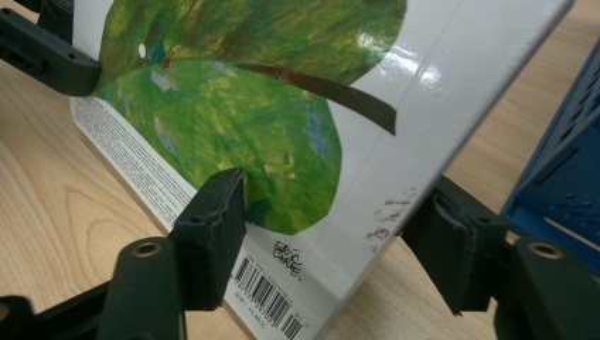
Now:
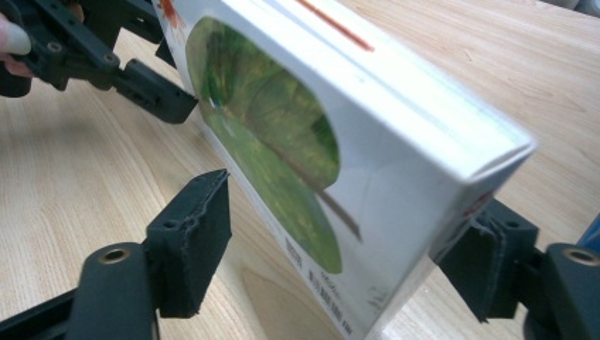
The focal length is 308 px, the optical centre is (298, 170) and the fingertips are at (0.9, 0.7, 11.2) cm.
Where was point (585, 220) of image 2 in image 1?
[516, 169]
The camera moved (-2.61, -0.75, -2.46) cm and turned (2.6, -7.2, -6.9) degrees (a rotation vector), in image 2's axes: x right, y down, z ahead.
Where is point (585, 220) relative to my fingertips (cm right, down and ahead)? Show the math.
In image 1: (516, 169)
Lens distortion: small
With the camera's turn undone = (516, 169) rotated by (-2.6, 7.2, 6.9) degrees = (578, 215)
Shift in x = 578 - 585 = -7 px, too small to triangulate
Depth by eye ≈ 18.0 cm
Right of the camera = (x - centre x) · depth / focal length = (585 - 298) · 18.0 / 308 = 16.8 cm
Down from the camera = (y - centre y) · depth / focal length = (220 - 170) · 18.0 / 308 = 2.9 cm
Offset = (right, down, depth) - fingertips = (16.8, 2.9, 18.0) - (0.9, 0.7, 11.2) = (15.9, 2.2, 6.8) cm
Between the fingers? no
